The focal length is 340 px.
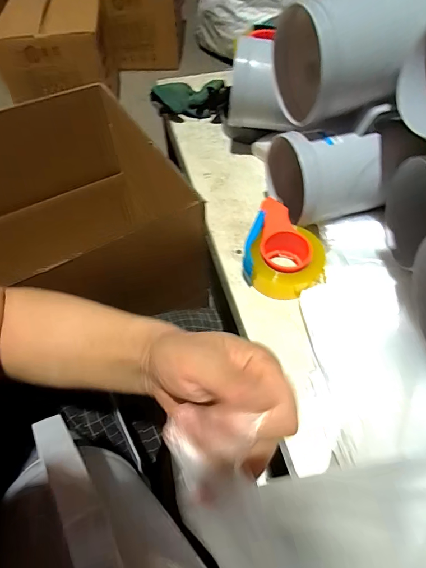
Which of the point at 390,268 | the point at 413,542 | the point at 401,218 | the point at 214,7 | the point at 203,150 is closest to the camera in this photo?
the point at 413,542

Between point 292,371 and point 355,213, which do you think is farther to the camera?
point 355,213

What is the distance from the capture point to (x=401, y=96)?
1.495 feet

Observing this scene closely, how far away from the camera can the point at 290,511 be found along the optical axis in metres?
0.19

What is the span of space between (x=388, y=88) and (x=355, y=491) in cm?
52.2

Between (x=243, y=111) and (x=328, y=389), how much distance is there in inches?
22.15

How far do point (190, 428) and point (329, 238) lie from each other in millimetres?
470

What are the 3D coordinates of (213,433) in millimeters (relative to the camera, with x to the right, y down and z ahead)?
(0, 79, 180)

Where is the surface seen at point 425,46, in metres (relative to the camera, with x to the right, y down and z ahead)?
(0.277, -0.310, 0.445)

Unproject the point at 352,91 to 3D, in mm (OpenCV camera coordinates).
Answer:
(197, -271, 480)

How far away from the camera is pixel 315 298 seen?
1.731 ft

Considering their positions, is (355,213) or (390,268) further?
(355,213)

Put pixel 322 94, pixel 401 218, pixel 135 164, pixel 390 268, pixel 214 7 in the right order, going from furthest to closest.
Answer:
pixel 214 7 > pixel 135 164 > pixel 401 218 > pixel 390 268 > pixel 322 94

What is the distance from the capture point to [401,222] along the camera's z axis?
59.0cm

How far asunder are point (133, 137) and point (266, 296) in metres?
0.64

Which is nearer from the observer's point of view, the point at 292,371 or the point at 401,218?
the point at 292,371

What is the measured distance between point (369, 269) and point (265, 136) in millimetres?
386

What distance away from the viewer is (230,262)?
0.60 m

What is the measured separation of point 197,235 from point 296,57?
1.092ft

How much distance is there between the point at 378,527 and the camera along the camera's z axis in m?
0.21

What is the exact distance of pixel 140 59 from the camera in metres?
2.13

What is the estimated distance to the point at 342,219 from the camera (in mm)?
601

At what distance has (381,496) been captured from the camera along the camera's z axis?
0.22 m
